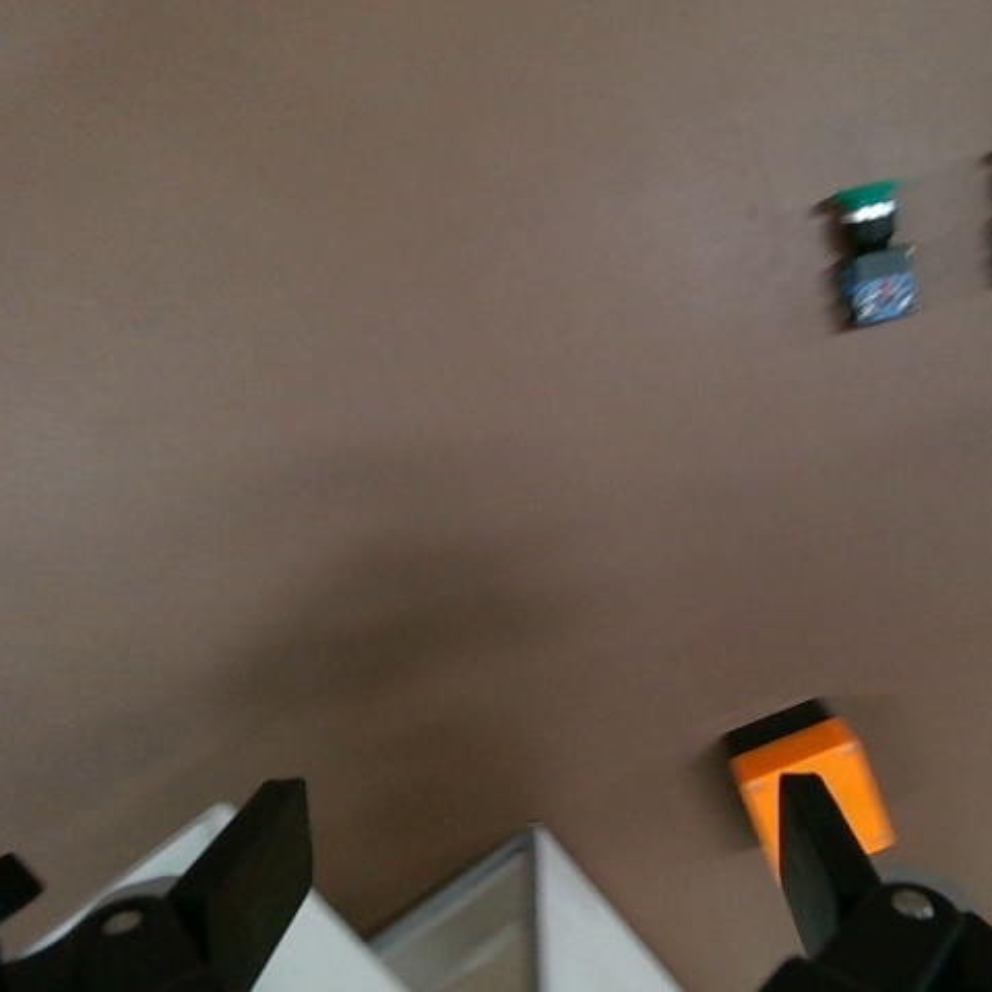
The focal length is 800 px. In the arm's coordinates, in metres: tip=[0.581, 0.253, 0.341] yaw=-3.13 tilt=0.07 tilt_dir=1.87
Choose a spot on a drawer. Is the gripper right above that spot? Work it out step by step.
Drawer: at (540, 922)
Spot straight below the gripper: (565, 496)
Gap right in the picture ≈ -0.019 m
Gap up in the picture ≈ -0.224 m
Picture right, in the arm's axes = (cos(yaw), sin(yaw)) = (cos(-3.13), sin(-3.13)) = (-1.000, -0.012)
Picture up, in the arm's axes = (-sin(yaw), cos(yaw)) = (0.012, -1.000)
Move = gap right × picture right + gap up × picture up = -0.019 × (-1.000, -0.012) + (-0.224) × (0.012, -1.000) = (0.016, 0.224) m
Target = tip + move = (0.581, 0.253) + (0.016, 0.224) = (0.597, 0.477) m
Length of the move = √(0.016² + 0.224²) = 0.225 m
Lined up (within 0.02 m)? 0.225 ≥ 0.02, so no
